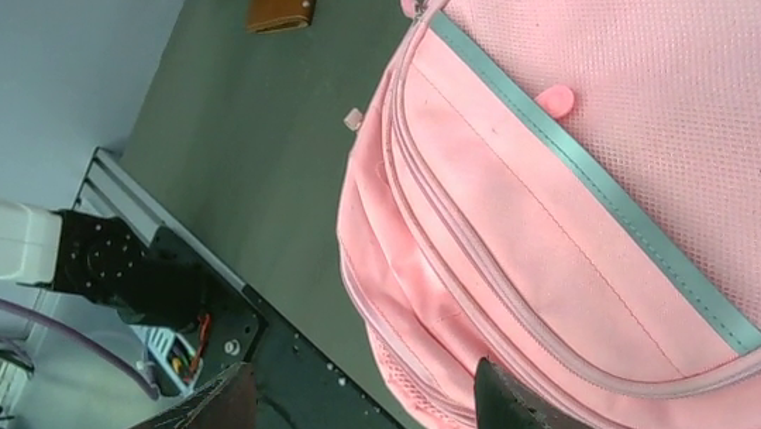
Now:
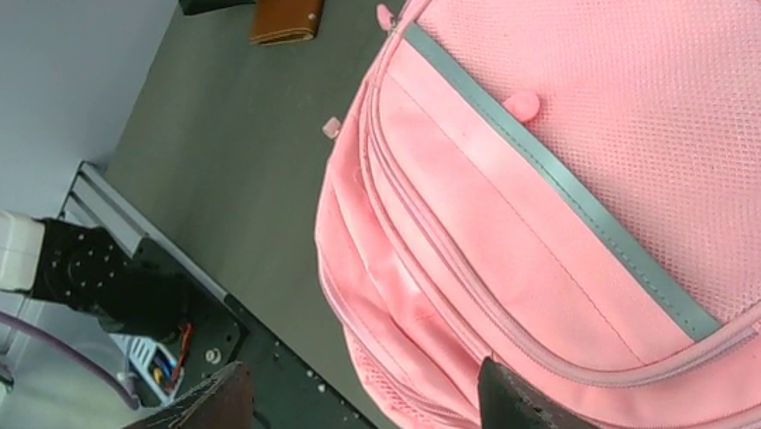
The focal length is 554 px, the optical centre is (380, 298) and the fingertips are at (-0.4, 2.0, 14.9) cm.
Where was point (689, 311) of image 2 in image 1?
[735, 323]
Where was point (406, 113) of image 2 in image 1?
[432, 106]
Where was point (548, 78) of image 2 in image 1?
[584, 71]
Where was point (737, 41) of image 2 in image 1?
out of view
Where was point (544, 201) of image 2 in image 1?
[579, 202]
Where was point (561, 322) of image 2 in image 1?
[596, 329]
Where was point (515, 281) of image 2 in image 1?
[546, 285]
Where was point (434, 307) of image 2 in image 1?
[461, 307]
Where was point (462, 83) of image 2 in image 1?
[492, 76]
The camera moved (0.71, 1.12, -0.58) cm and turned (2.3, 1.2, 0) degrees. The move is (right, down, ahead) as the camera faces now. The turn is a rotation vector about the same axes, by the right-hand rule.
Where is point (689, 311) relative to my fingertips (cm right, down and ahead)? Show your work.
Match in image 1: (735, 323)
Lens distortion: small
Corrected for the turn = (735, 323) rotated by (-2.3, -1.2, 0) degrees = (720, 345)
Parallax in y = 345 - 311 = 34 px
Pixels from centre = 345 - 298 = 47 px
Depth = (focal length × move down - pixels from centre × move ahead) / parallax = (554 × 1.12 - 47 × (-0.58)) / 34 = (620.48 - (-27.26)) / 34 = 647.74 / 34 = 19.1 cm
Right of the camera = (x - centre x) × depth / focal length = (689 - 380) × 19.1 / 554 = 10.7 cm
Down from the camera = (y - centre y) × depth / focal length = (311 - 298) × 19.1 / 554 = 0.4 cm
From the fingertips = (right, down, depth) - fingertips = (10.7, 0.4, 19.1) - (-0.4, 2.0, 14.9) = (11.1, -1.6, 4.2) cm
Between the fingers? no
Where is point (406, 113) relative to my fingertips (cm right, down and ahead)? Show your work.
Match in image 1: (432, 106)
Lens distortion: small
Corrected for the turn = (432, 106) rotated by (-2.3, -1.2, 0) degrees = (420, 131)
Parallax in y = 131 - 113 = 18 px
Pixels from centre = 131 - 298 = -167 px
Depth = (focal length × move down - pixels from centre × move ahead) / parallax = (554 × 1.12 - (-167) × (-0.58)) / 18 = (620.48 - 96.86) / 18 = 523.62 / 18 = 29.1 cm
Right of the camera = (x - centre x) × depth / focal length = (406 - 380) × 29.1 / 554 = 1.4 cm
Down from the camera = (y - centre y) × depth / focal length = (113 - 298) × 29.1 / 554 = -9.7 cm
From the fingertips = (right, down, depth) - fingertips = (1.4, -9.7, 29.1) - (-0.4, 2.0, 14.9) = (1.8, -11.7, 14.2) cm
Between the fingers? no
